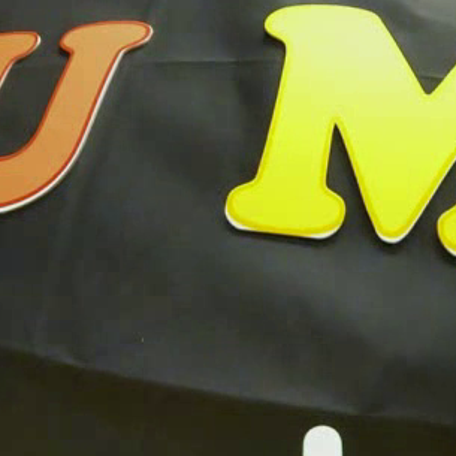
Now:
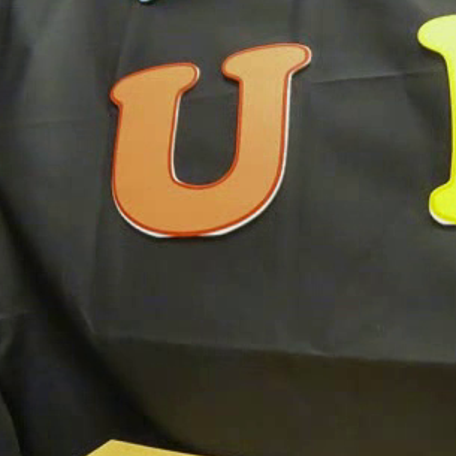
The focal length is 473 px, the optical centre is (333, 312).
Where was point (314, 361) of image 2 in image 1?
[64, 372]
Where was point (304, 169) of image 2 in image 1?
[103, 151]
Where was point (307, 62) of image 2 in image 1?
[144, 40]
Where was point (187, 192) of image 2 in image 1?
out of view
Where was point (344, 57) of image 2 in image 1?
[185, 39]
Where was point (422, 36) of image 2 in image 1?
[269, 23]
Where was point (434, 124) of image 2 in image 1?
[254, 116]
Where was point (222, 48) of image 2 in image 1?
[70, 20]
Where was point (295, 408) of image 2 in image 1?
[42, 427]
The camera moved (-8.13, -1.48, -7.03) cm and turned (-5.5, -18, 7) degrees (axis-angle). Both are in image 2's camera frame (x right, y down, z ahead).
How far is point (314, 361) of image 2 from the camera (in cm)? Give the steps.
In image 1: (64, 372)
Lens distortion: too large to triangulate
Depth ≈ 47.6 cm
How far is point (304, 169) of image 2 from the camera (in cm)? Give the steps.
In image 1: (103, 151)
Lens distortion: too large to triangulate
Depth ≈ 47.7 cm
